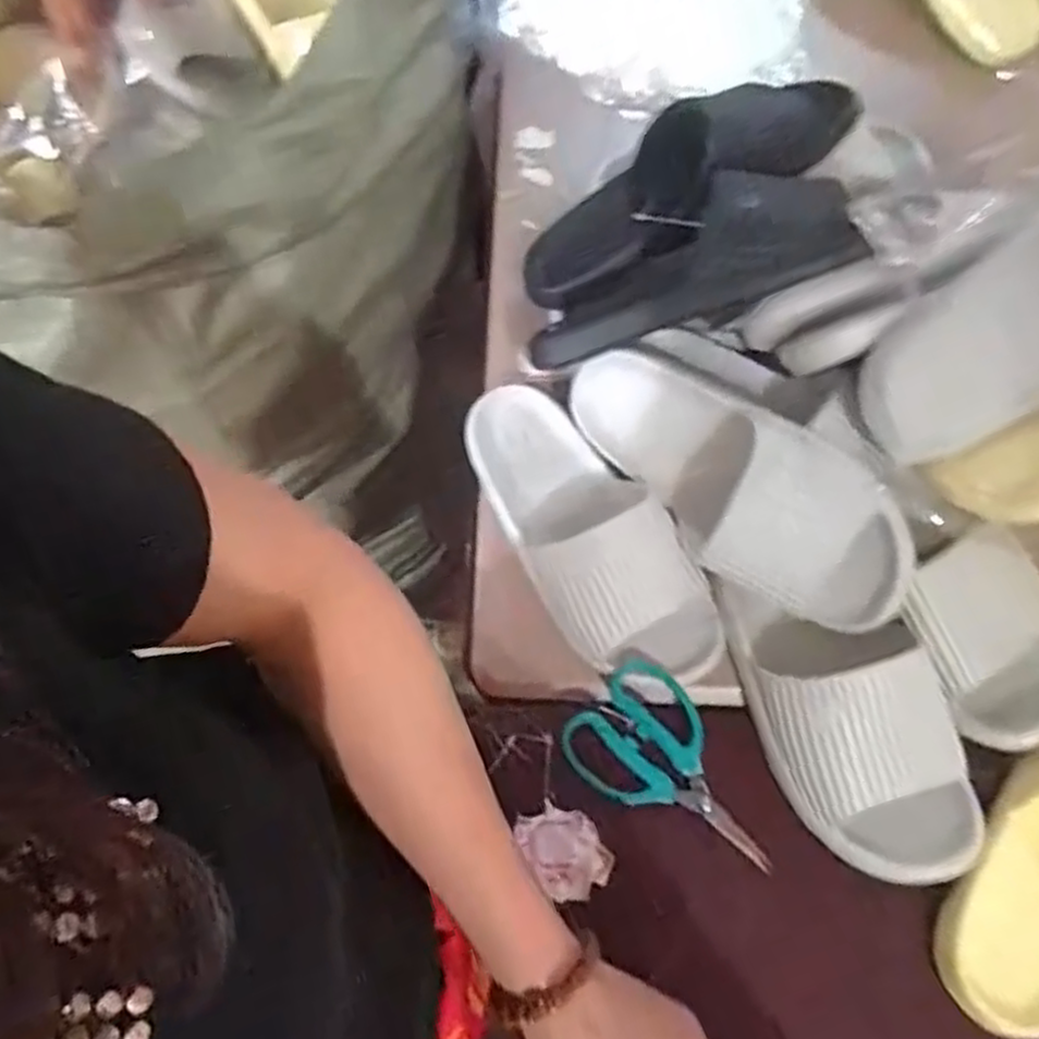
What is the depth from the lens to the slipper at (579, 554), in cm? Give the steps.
Edges: (513, 385), (684, 686)
Actual size across the view ~ 24.4 cm
Size in the image = sqrt((684 - 513)**2 + (686 - 385)**2) = 346 px
Focal length ~ 780 px
Distance from the camera = focal length * actual size / size in the image = 780 * 24.4 / 346 = 55.0 cm
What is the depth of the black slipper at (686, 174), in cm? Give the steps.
Edges: (524, 276), (847, 86)
Actual size across the view ~ 27.6 cm
Size in the image = sqrt((847 - 524)**2 + (276 - 86)**2) = 375 px
Distance from the camera = focal length * actual size / size in the image = 780 * 27.6 / 375 = 57.4 cm
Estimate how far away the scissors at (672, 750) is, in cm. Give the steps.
Edges: (605, 703), (770, 870)
Actual size across the view ~ 15.6 cm
Size in the image = sqrt((770 - 605)**2 + (870 - 703)**2) = 235 px
Distance from the camera = focal length * actual size / size in the image = 780 * 15.6 / 235 = 51.8 cm
